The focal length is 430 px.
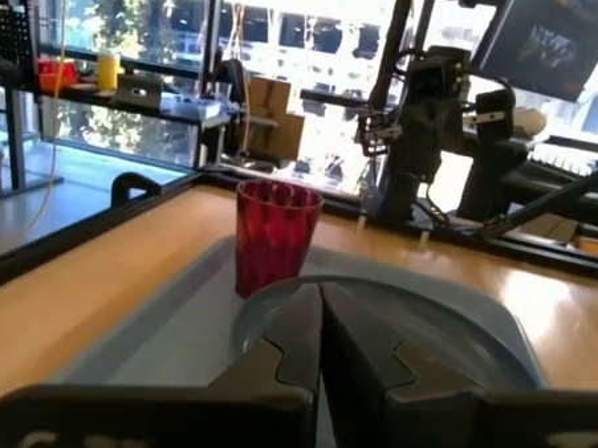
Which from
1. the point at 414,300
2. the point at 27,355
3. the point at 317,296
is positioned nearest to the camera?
the point at 317,296

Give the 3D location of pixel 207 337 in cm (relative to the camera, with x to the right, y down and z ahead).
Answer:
(-7.9, 9.8, 36.4)

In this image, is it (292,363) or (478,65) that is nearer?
(292,363)

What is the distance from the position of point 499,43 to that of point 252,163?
2221 mm

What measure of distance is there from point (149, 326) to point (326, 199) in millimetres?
515

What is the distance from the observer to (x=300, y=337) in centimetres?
7.5

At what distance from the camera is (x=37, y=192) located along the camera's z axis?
9.058ft

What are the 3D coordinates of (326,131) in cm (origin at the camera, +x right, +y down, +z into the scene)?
(20.7, -70.8, 332.9)

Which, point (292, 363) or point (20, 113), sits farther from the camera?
point (20, 113)

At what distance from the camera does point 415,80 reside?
583 mm

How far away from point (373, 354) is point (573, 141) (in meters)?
4.146

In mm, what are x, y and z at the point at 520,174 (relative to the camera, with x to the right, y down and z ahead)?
(580, -131, 1158)

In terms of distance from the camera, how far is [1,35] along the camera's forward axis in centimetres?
210.0

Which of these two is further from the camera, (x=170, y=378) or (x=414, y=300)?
(x=414, y=300)

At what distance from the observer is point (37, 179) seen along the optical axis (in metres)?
2.961

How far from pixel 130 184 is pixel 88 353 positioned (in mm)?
410

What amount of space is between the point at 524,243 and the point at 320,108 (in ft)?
8.782

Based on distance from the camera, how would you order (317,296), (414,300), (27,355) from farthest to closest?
(414,300), (27,355), (317,296)

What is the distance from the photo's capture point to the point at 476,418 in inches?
1.44

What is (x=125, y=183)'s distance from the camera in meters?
0.655

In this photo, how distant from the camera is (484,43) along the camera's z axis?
41.57 inches

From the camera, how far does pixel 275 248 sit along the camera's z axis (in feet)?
1.391

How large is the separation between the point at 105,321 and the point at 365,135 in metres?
0.405
